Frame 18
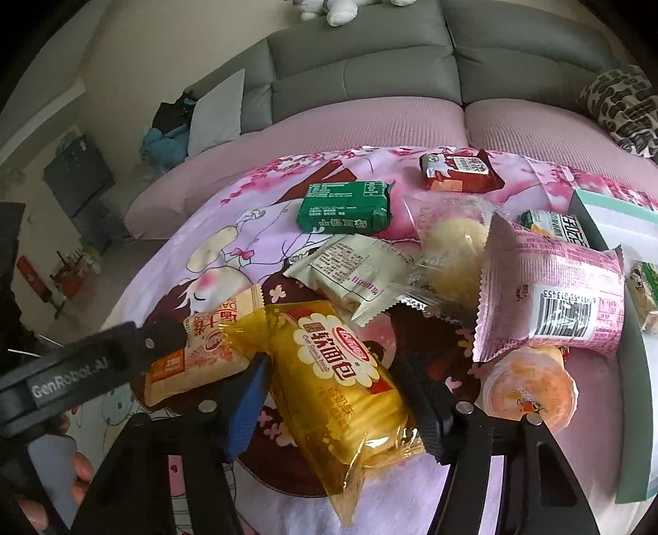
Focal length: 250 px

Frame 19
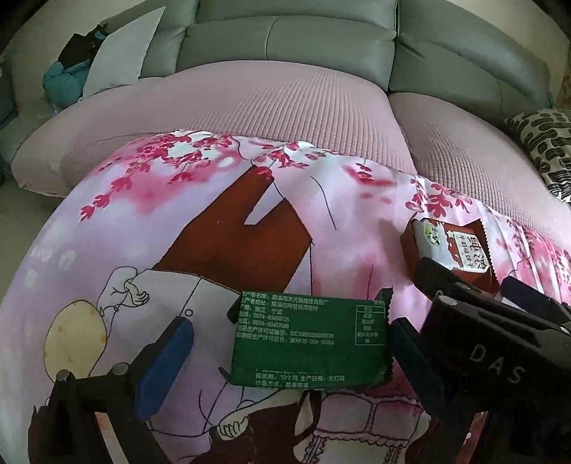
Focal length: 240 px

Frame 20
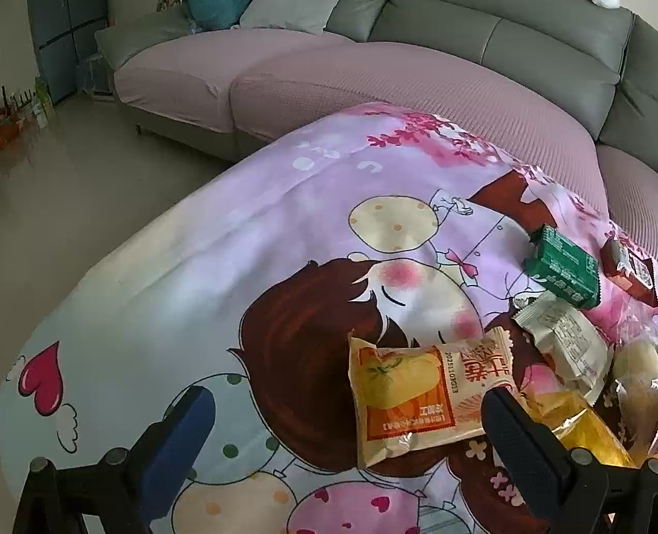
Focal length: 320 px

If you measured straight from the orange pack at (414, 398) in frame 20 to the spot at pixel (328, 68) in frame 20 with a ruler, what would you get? 627 millimeters
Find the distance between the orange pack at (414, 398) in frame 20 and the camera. 131 millimeters
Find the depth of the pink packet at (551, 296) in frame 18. 71 millimeters
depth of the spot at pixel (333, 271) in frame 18 165 millimeters
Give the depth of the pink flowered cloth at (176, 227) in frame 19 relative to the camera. 151 millimeters
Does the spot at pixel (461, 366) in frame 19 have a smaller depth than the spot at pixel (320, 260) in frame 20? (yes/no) Yes
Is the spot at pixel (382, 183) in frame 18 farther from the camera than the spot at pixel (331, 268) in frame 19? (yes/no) Yes
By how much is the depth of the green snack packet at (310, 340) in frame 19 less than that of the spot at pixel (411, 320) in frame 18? 54 millimeters
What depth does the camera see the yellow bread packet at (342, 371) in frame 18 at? 92 millimeters
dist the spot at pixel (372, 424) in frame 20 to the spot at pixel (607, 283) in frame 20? 277 millimeters
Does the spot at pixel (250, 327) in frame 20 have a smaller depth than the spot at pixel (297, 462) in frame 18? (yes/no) No
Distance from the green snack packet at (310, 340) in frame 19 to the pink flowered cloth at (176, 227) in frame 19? 116 millimeters
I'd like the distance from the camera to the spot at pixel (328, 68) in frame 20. 553 millimeters
